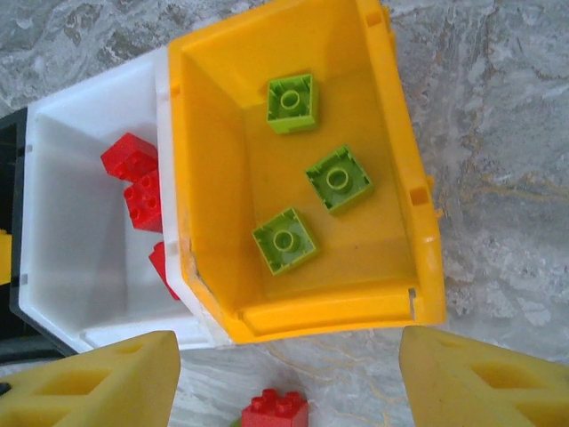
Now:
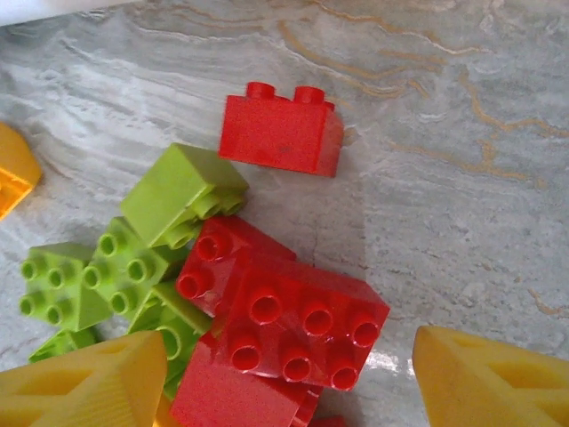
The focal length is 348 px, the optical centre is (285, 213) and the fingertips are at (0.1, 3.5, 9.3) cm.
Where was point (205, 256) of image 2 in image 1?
out of view
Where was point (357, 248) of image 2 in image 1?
out of view
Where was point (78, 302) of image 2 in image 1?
out of view
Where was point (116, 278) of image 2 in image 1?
out of view
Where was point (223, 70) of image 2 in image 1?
[235, 366]
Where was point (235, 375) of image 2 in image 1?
out of view
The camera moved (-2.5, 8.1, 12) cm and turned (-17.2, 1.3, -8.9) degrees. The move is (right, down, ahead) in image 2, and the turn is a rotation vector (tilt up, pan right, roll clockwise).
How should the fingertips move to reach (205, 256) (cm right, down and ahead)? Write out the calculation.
Match in image 1: out of view, so can't triangulate
Depth by eye: about 11.9 cm
Right of the camera = (x - centre x) * depth / focal length = (205 - 285) * 11.9 / 348 = -2.7 cm
Down from the camera = (y - centre y) * depth / focal length = (256 - 213) * 11.9 / 348 = 1.5 cm
From the fingertips = (right, down, depth) - fingertips = (-2.7, 1.5, 11.9) - (0.1, 3.5, 9.3) = (-2.8, -2.0, 2.6) cm
Is that point where the fingertips would close? no
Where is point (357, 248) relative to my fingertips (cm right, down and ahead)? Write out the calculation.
Match in image 1: out of view, so can't triangulate
Depth by eye: about 12.6 cm
Right of the camera = (x - centre x) * depth / focal length = (357 - 285) * 12.6 / 348 = 2.6 cm
Down from the camera = (y - centre y) * depth / focal length = (248 - 213) * 12.6 / 348 = 1.3 cm
From the fingertips = (right, down, depth) - fingertips = (2.6, 1.3, 12.6) - (0.1, 3.5, 9.3) = (2.5, -2.2, 3.3) cm
Is that point where the fingertips would close? no
